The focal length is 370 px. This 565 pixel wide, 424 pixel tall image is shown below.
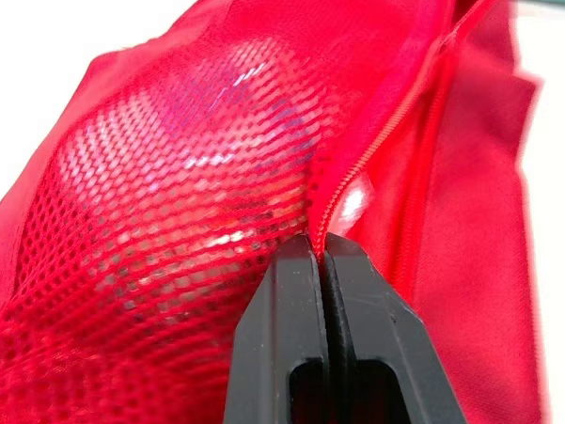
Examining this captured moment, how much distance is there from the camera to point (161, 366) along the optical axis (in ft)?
0.296

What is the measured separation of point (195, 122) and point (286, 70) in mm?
34

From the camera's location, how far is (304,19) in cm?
14.2

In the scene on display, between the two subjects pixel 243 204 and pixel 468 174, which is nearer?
pixel 243 204

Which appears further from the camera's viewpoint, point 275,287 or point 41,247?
point 41,247

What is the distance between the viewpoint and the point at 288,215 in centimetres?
9.9

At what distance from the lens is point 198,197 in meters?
0.099

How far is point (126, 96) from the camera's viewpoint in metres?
0.127

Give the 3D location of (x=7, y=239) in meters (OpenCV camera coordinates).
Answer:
(-0.092, 0.009, 0.121)

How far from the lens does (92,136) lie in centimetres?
11.8

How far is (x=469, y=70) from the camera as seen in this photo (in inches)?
6.00

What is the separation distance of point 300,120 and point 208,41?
6.3cm

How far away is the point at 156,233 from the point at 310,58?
3.02 inches

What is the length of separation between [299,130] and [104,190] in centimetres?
5.9

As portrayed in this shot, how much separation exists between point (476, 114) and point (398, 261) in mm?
73

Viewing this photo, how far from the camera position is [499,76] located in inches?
5.95

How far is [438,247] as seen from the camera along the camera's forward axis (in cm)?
12.0

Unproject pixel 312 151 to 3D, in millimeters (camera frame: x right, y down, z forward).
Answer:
(9, -17, 105)

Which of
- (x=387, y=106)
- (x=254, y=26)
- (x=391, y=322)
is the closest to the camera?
(x=391, y=322)

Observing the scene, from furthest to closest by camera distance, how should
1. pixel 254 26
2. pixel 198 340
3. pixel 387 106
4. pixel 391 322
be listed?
pixel 254 26, pixel 387 106, pixel 198 340, pixel 391 322

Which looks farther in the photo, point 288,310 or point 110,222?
point 110,222

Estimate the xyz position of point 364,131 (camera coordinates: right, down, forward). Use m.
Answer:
(0.024, -0.023, 0.106)

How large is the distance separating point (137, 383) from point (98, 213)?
0.047m
